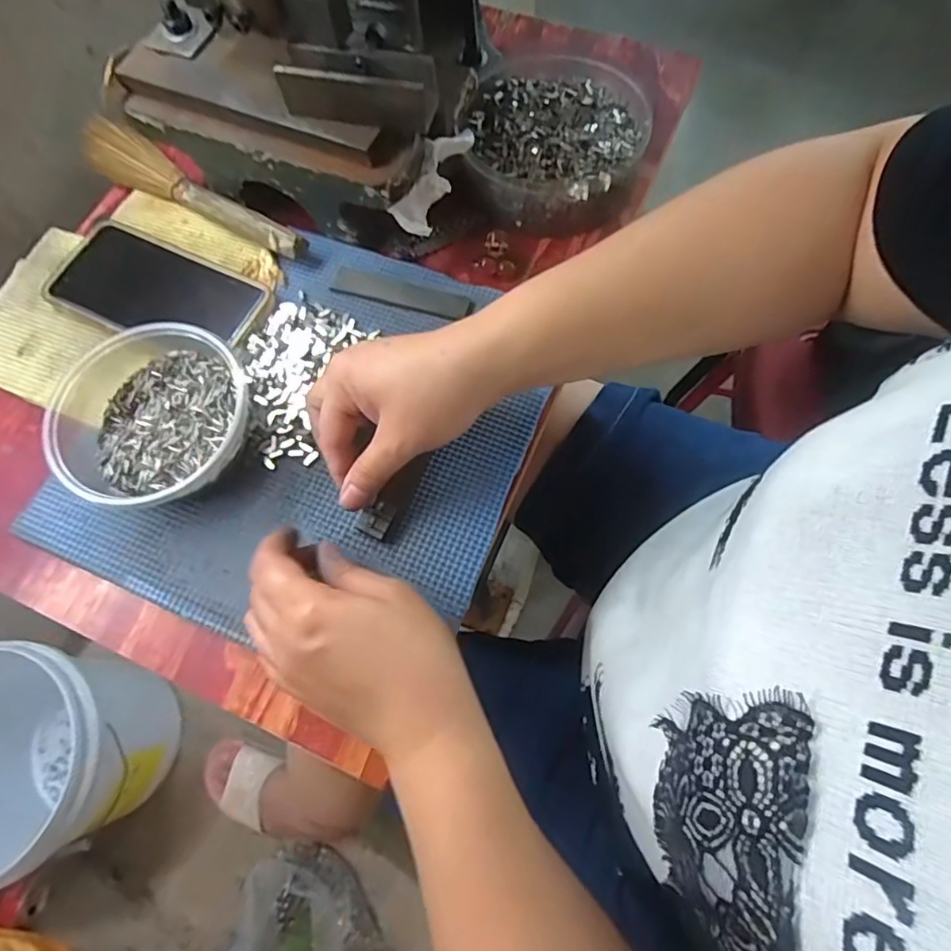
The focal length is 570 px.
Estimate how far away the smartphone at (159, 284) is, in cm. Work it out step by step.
Opposite edges: (73, 257), (247, 333)
Physical span parallel to the image plane ≈ 13.3 cm
Span in pixels = √((247 - 73)² + (333 - 257)²) = 190 px
Distance = focal length · physical span / span in pixels = 570 · 13.3 / 190 = 39.9 cm
